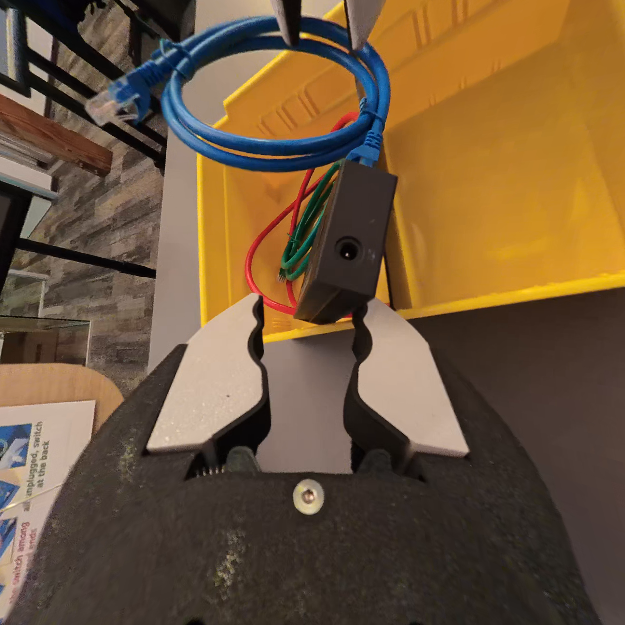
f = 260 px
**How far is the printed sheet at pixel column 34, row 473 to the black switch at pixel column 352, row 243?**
Straight line: 253 mm.

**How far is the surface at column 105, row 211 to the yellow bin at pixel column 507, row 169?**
Straight line: 2951 mm.

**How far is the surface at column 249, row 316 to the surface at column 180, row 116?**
Straight line: 101 mm.

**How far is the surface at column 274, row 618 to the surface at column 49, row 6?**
Straight line: 2789 mm.

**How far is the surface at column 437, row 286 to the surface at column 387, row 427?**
Straight line: 179 mm.

